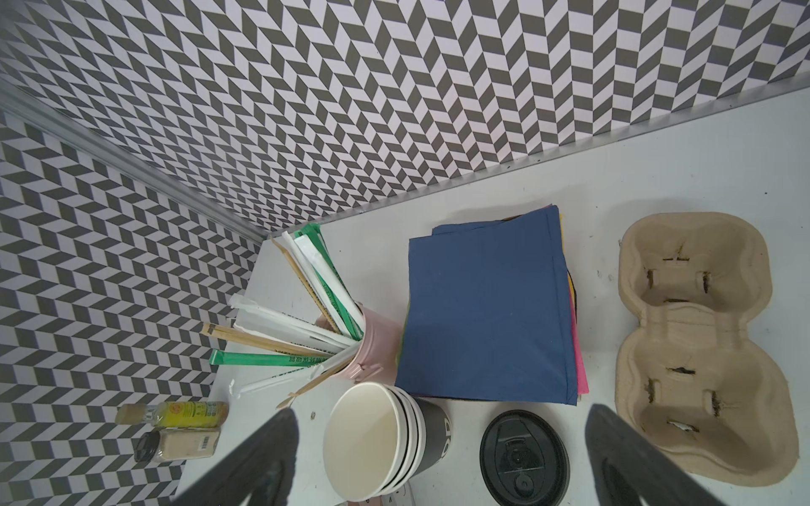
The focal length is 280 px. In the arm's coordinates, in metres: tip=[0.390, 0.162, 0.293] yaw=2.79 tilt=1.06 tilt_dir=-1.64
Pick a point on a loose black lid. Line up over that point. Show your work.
Loose black lid: pixel (524, 456)
Spot straight below the gripper: (529, 432)
Offset right in the picture: about -0.008 m
Offset up in the picture: about -0.019 m
Picture right, in the arm's axes = (cos(yaw), sin(yaw)) = (cos(2.79), sin(2.79)) = (-0.939, 0.344)
Picture up, in the arm's axes = (-sin(yaw), cos(yaw)) = (-0.344, -0.939)
Move = offset right * picture right + offset up * picture up = -0.008 * (-0.939, 0.344) + (-0.019) * (-0.344, -0.939) = (0.014, 0.015) m
Goal = tip + move = (0.390, 0.162) + (0.014, 0.015) = (0.404, 0.177) m
Distance to move = sqrt(0.014^2 + 0.015^2) = 0.021 m
Already lined up (within 0.02 m)? 0.021 >= 0.02, so no
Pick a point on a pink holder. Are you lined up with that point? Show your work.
Pink holder: pixel (379, 347)
Spot straight below the gripper: (529, 432)
Offset right in the picture: about -0.160 m
Offset up in the picture: about 0.087 m
Picture right, in the arm's axes = (cos(yaw), sin(yaw)) = (cos(2.79), sin(2.79)) = (-0.939, 0.344)
Picture up, in the arm's axes = (-sin(yaw), cos(yaw)) = (-0.344, -0.939)
Move = offset right * picture right + offset up * picture up = -0.160 * (-0.939, 0.344) + 0.087 * (-0.344, -0.939) = (0.120, -0.137) m
Goal = tip + move = (0.390, 0.162) + (0.120, -0.137) = (0.510, 0.025) m
Distance to move = sqrt(0.120^2 + (-0.137)^2) = 0.182 m
Lined up (within 0.02 m)? 0.182 >= 0.02, so no
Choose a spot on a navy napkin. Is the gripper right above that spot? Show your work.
Navy napkin: pixel (487, 315)
Spot straight below the gripper: (529, 432)
Offset right in the picture: about -0.022 m
Offset up in the picture: about 0.110 m
Picture right, in the arm's axes = (cos(yaw), sin(yaw)) = (cos(2.79), sin(2.79)) = (-0.939, 0.344)
Picture up, in the arm's axes = (-sin(yaw), cos(yaw)) = (-0.344, -0.939)
Move = offset right * picture right + offset up * picture up = -0.022 * (-0.939, 0.344) + 0.110 * (-0.344, -0.939) = (-0.017, -0.111) m
Goal = tip + move = (0.390, 0.162) + (-0.017, -0.111) = (0.373, 0.051) m
Distance to move = sqrt((-0.017)^2 + (-0.111)^2) = 0.112 m
Lined up (within 0.02 m)? 0.112 >= 0.02, so no
